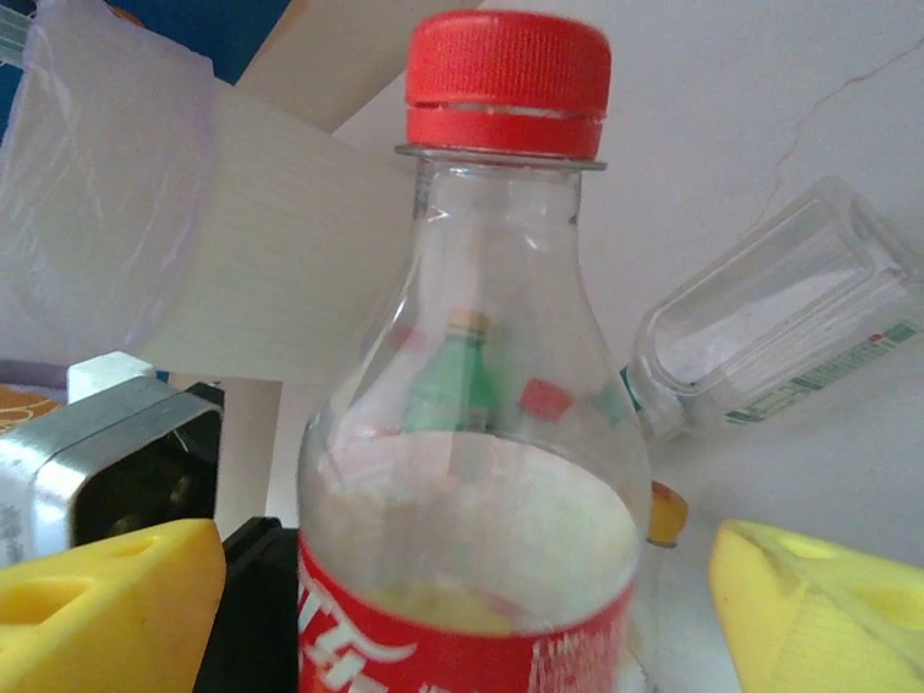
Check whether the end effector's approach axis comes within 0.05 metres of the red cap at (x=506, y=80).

No.

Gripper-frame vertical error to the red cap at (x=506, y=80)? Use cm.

7.0 centimetres up.

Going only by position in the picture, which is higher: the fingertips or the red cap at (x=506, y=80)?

The red cap at (x=506, y=80).

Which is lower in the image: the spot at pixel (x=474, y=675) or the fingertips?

The spot at pixel (x=474, y=675).

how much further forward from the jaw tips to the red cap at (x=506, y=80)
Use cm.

1.9 centimetres.

